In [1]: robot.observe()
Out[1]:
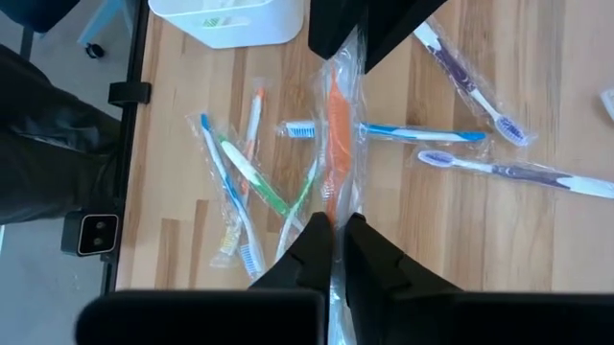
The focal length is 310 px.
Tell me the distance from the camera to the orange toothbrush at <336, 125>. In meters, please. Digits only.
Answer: 0.105
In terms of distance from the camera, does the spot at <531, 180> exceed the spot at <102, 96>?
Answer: No
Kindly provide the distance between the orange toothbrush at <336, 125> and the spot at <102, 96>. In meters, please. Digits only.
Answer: 1.671
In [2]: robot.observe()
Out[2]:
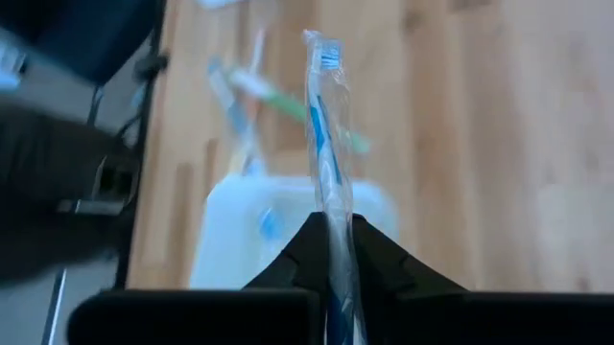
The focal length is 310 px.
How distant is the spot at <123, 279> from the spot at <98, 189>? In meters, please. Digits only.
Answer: 0.108
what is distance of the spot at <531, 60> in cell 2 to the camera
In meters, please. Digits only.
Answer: 0.246
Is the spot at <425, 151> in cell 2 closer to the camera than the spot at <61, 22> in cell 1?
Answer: Yes
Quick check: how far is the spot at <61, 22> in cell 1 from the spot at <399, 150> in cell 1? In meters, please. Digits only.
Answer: 1.920
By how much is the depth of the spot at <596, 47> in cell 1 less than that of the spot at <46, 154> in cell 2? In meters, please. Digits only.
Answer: 0.270
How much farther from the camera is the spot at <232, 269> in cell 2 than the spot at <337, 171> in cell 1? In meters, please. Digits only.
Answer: 0.165
